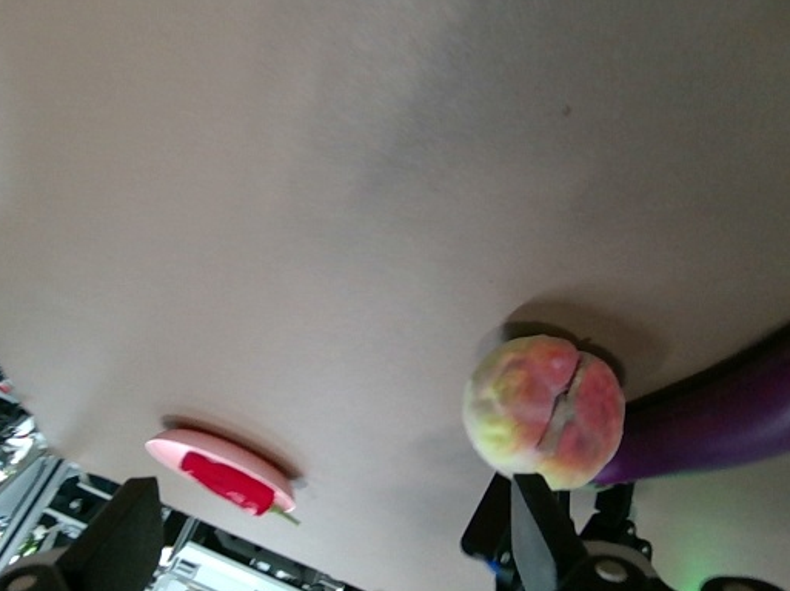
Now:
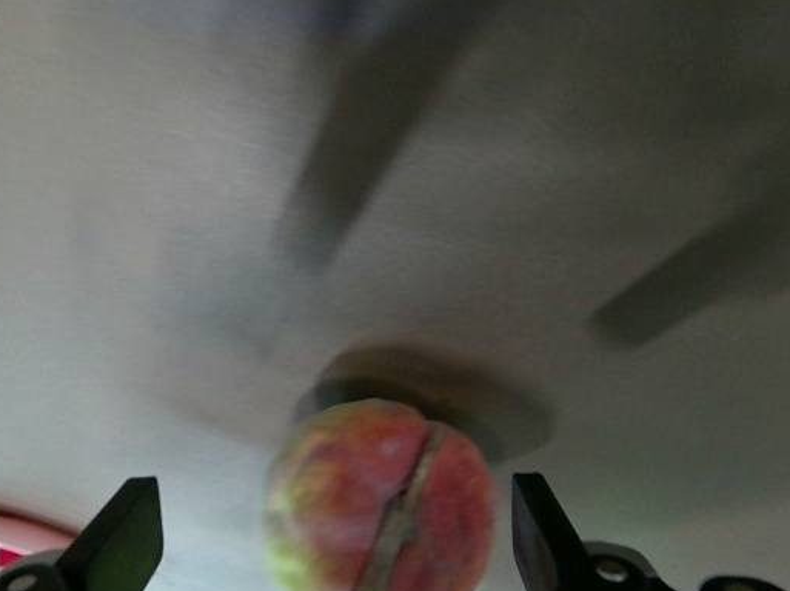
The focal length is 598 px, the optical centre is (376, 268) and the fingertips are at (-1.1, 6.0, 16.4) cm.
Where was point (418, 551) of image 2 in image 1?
[576, 427]
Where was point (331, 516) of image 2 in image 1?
[523, 401]
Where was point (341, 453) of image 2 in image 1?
[528, 365]
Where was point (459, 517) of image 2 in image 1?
[601, 409]
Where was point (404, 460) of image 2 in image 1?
[566, 372]
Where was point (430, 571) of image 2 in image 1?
[584, 439]
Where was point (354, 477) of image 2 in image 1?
[536, 380]
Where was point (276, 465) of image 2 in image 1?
[480, 373]
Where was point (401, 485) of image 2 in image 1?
[565, 387]
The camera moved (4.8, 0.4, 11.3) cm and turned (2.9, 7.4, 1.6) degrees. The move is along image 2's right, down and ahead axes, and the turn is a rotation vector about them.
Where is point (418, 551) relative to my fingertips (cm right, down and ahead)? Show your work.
In image 1: (576, 427)
Lens distortion: small
Corrected for the turn = (576, 427) rotated by (-2.9, -7.4, -1.6) degrees = (500, 449)
Parallax in y = 449 − 551 = -102 px
Pixels from centre = 449 − 268 = 181 px
Depth = (focal length × move down − pixels from centre × move ahead) / parallax = (598 × 0.4 − 181 × 11.3) / (-102) = (239.2 − 2045.3) / (-102) = -1806.1 / (-102) = 17.7 cm
Right of the camera = (x − centre x) × depth / focal length = (418 − 376) × 17.7 / 598 = 1.2 cm
Down from the camera = (y − centre y) × depth / focal length = (551 − 268) × 17.7 / 598 = 8.4 cm
From the fingertips = (right, down, depth) − fingertips = (1.2, 8.4, 17.7) − (-1.1, 6.0, 16.4) = (2.3, 2.4, 1.3) cm
Between the fingers? no
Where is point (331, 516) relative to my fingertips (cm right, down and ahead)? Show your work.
In image 1: (523, 401)
Lens distortion: small
Corrected for the turn = (523, 401) rotated by (-2.9, -7.4, -1.6) degrees = (448, 427)
Parallax in x = 448 − 331 = 117 px
Pixels from centre = 448 − 376 = 72 px
Depth = (focal length × move right − pixels from centre × move ahead) / parallax = (598 × 4.8 − 72 × 11.3) / 117 = (2870.4 − 813.6) / 117 = 2056.8 / 117 = 17.6 cm
Right of the camera = (x − centre x) × depth / focal length = (331 − 376) × 17.6 / 598 = -1.3 cm
Down from the camera = (y − centre y) × depth / focal length = (516 − 268) × 17.6 / 598 = 7.3 cm
From the fingertips = (right, down, depth) − fingertips = (-1.3, 7.3, 17.6) − (-1.1, 6.0, 16.4) = (-0.2, 1.3, 1.2) cm
Between the fingers? maybe
